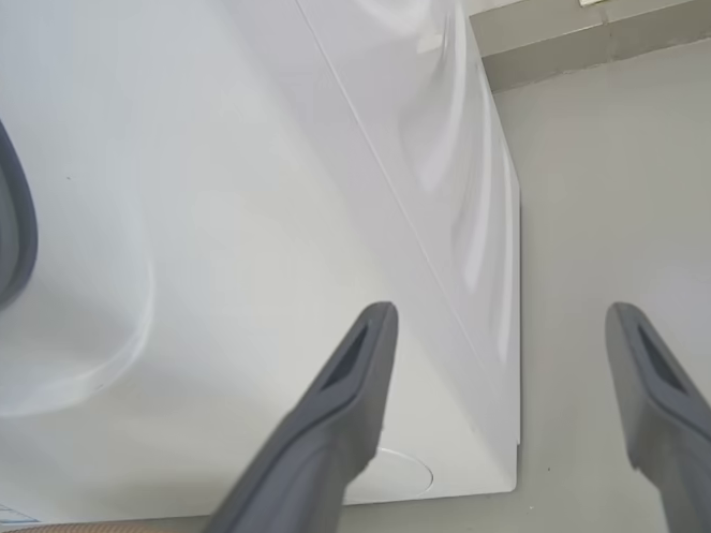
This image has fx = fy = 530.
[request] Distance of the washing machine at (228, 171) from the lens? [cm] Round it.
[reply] roughly 22 centimetres
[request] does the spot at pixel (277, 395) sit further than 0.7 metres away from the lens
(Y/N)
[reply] N
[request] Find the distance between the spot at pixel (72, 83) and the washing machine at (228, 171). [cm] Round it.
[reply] roughly 7 centimetres
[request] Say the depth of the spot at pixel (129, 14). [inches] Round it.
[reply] roughly 7 inches
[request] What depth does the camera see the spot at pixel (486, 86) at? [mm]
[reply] roughly 546 millimetres
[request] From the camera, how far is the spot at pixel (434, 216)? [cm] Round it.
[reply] roughly 31 centimetres
